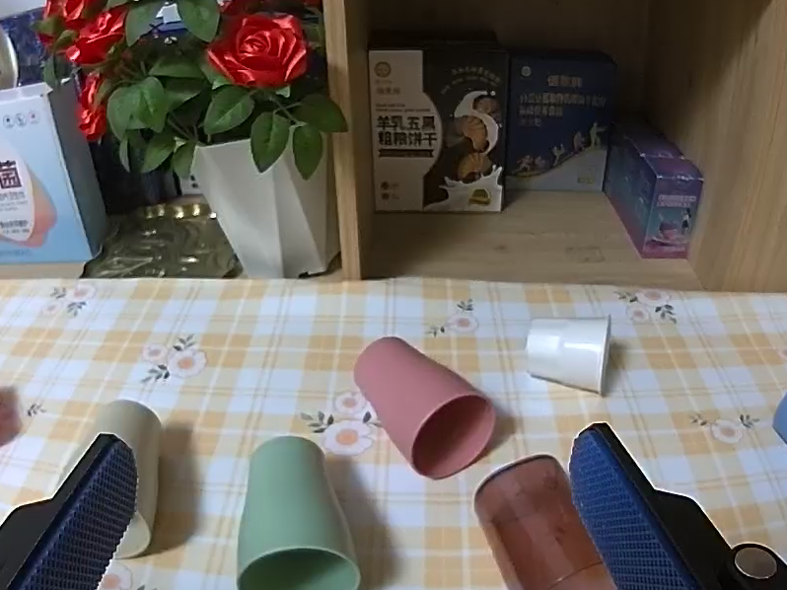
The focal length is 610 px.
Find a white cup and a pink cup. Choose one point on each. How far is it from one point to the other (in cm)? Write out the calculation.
White cup: at (571, 352), depth: about 46.5 cm
Pink cup: at (425, 408), depth: about 39.7 cm
Offset across the image: about 13.0 cm
Depth offset = 46.5 - 39.7 = 6.8 cm
Straight-line distance = sqrt(offset across the image^2 + depth offset^2) = sqrt(13.0^2 + 6.8^2) = 14.7 cm
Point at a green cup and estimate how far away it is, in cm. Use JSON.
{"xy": [295, 542], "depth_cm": 31.1}
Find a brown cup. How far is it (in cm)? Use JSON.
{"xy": [541, 542], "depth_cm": 30.7}
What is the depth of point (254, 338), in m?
0.57
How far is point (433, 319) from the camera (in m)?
0.59
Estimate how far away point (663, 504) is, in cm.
8.3
